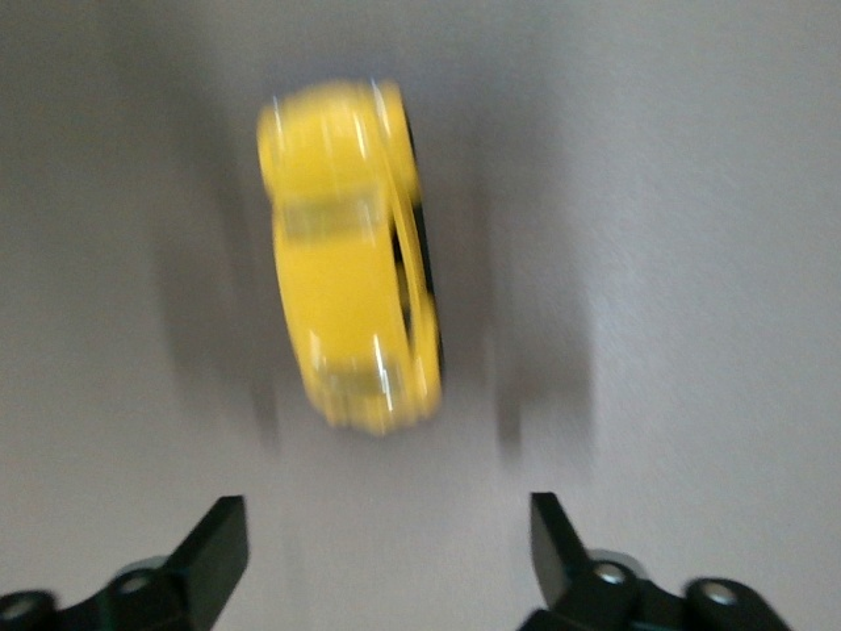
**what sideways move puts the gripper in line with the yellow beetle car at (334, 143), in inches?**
0.4 in to the left

